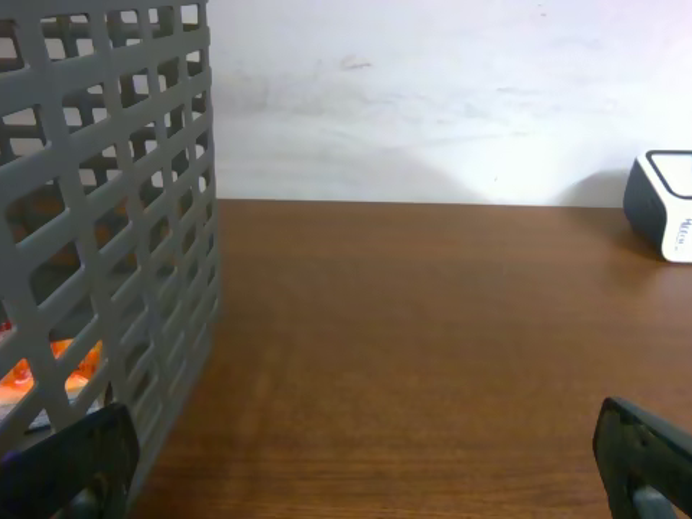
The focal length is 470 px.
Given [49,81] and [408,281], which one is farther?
[408,281]

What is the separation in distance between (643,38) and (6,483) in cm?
65.0

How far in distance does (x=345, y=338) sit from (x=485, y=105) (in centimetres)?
35.4

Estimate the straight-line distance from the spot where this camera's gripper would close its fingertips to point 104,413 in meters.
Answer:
0.05

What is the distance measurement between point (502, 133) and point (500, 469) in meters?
0.43

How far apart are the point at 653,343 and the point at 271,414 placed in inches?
12.09

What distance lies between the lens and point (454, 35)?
529 mm

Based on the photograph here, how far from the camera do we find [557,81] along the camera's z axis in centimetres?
54.2

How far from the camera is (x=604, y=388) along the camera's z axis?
12.88 inches

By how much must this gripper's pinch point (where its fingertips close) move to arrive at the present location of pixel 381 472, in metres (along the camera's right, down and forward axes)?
(0.017, 0.092, 0.181)

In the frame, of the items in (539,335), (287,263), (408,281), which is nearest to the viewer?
(539,335)

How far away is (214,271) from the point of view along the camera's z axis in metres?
0.34

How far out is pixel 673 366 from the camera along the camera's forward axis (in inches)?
13.54

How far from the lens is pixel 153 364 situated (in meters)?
0.25

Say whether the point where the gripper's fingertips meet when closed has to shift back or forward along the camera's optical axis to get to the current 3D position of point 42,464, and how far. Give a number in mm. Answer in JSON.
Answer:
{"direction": "back", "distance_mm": 23}

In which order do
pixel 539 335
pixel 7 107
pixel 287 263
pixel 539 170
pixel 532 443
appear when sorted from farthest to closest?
pixel 539 170
pixel 287 263
pixel 539 335
pixel 532 443
pixel 7 107

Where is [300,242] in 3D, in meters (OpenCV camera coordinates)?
(-0.050, -0.019, 0.529)

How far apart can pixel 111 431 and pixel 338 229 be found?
1.554ft

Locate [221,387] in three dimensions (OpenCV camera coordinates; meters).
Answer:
(-0.089, 0.092, 0.341)

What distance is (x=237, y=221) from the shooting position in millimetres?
581

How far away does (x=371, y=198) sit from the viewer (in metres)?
0.64

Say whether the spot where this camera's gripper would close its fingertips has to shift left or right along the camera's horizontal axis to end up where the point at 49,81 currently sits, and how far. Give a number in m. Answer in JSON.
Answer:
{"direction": "left", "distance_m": 0.092}

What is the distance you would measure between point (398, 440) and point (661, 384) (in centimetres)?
20.2

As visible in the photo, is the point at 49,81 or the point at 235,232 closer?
the point at 49,81

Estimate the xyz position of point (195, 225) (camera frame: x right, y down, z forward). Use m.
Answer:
(-0.091, -0.021, 0.288)

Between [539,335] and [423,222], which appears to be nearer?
[539,335]

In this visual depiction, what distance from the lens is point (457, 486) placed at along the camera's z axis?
26.7 centimetres
